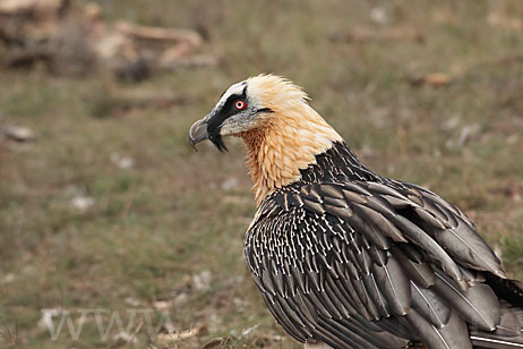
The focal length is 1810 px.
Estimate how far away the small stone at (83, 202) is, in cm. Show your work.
Opposite edges: (70, 201), (93, 204)
Actual span ≈ 26.1 cm
Span in pixels = √((93 - 70)² + (204 - 201)²) = 23 px
Depth = focal length · actual span / span in pixels = 1810 · 26.1 / 23 = 2054.0 cm
